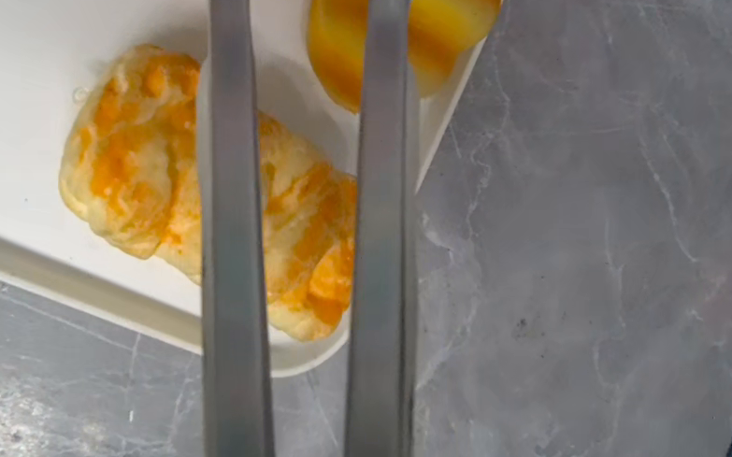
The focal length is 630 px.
Q: What's the range from the camera to the flaky pale-and-orange pastry at (169, 166)?
A: Roughly 181 mm from the viewpoint.
Q: What distance separates the spot at (492, 118) from the camera?
A: 293 mm, roughly.
Q: ok so the spot at (126, 384) and the spot at (729, 345), which one is further away from the camera in this shot
A: It's the spot at (729, 345).
